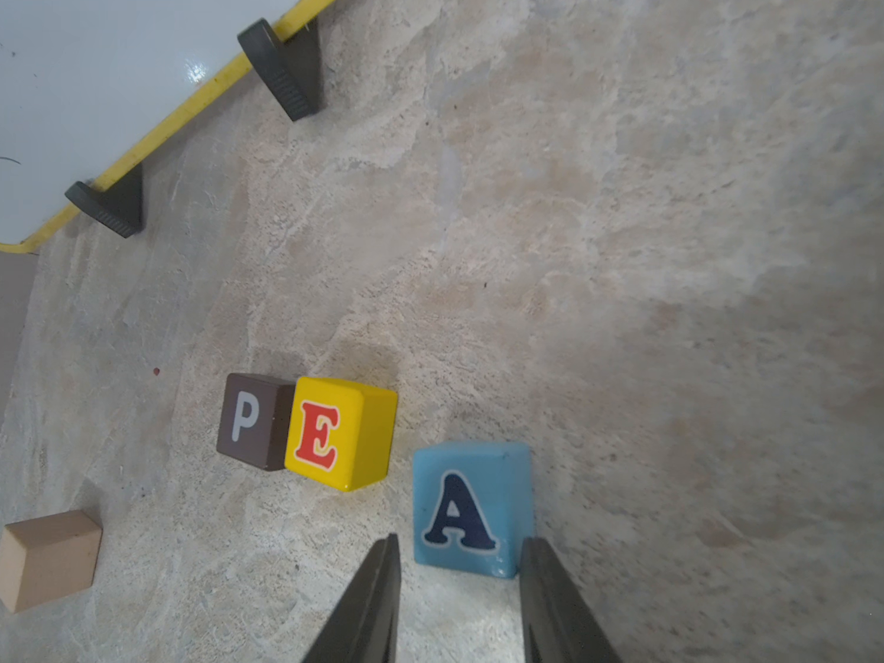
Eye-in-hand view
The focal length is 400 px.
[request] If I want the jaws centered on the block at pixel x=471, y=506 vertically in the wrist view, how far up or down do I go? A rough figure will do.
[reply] Up 1 centimeter
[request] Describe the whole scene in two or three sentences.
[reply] Several small blocks sit on a mottled grey-brown surface, three of them marked with letters and a plain tan one at the left edge. Dark gripper fingers reach in from the bottom near one of the lettered blocks. At the top left is part of a white panel with a yellow edge and black attachments.
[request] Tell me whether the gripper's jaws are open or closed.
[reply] The gripper's jaws are open.
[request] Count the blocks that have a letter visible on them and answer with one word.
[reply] Three
